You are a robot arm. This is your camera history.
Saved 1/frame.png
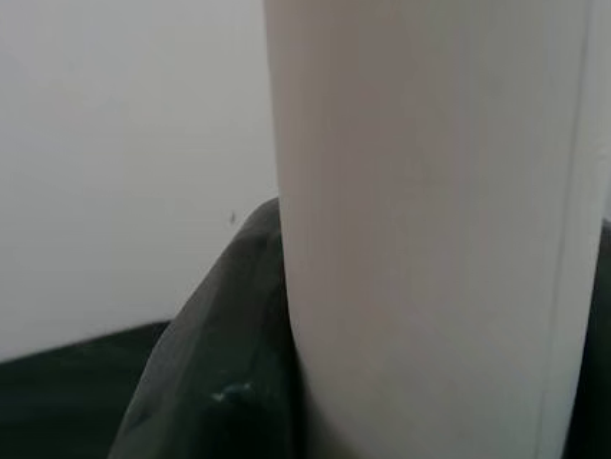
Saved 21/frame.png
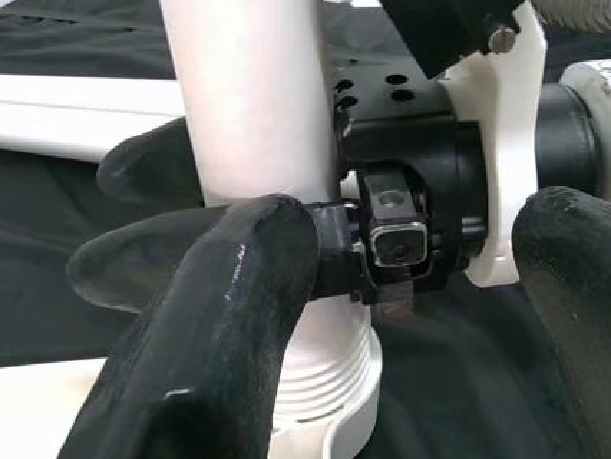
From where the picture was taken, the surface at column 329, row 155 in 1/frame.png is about 56 mm away.
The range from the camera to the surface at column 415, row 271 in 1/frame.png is 55 mm.
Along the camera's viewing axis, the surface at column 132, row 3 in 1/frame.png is 404 mm out.
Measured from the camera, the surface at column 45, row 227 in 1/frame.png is 427 mm away.
